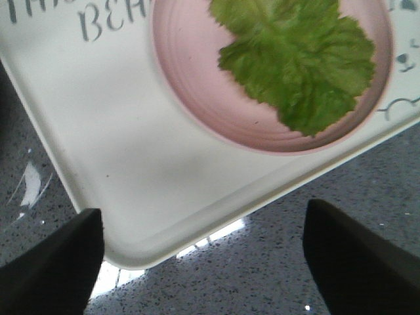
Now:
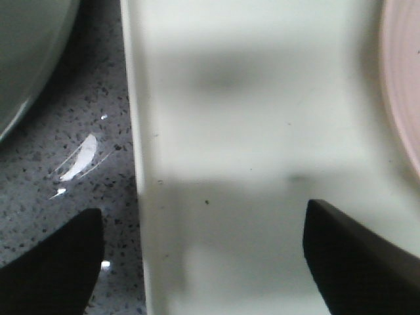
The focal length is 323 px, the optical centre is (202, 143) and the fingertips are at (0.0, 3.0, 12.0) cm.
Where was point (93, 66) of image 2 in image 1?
[11, 125]
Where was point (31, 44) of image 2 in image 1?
out of view
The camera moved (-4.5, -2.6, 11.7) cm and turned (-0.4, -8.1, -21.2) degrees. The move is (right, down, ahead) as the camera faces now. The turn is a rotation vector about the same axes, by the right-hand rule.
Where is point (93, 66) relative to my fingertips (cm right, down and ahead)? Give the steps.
Match in image 1: (11, 125)
Lens distortion: small
Corrected for the turn = (11, 125) rotated by (0.4, 8.1, 21.2) degrees = (85, 69)
Disparity in x = 85 - 93 = -8 px, too small to triangulate
Estimated depth ≈ 15.1 cm
Right of the camera = (x - centre x) · depth / focal length = (93 - 202) · 15.1 / 323 = -5.1 cm
Down from the camera = (y - centre y) · depth / focal length = (66 - 143) · 15.1 / 323 = -3.6 cm
Offset = (right, down, depth) - fingertips = (-5.1, -3.6, 15.1) - (0.0, 3.0, 12.0) = (-5.1, -6.6, 3.1) cm
Between the fingers? no
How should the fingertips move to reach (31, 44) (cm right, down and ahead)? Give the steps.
Match in image 1: out of view, so can't triangulate
Estimated depth ≈ 13.5 cm
Right of the camera = (x - centre x) · depth / focal length = (31 - 202) · 13.5 / 323 = -7.1 cm
Down from the camera = (y - centre y) · depth / focal length = (44 - 143) · 13.5 / 323 = -4.1 cm
Offset = (right, down, depth) - fingertips = (-7.1, -4.1, 13.5) - (0.0, 3.0, 12.0) = (-7.1, -7.1, 1.5) cm
Between the fingers? no
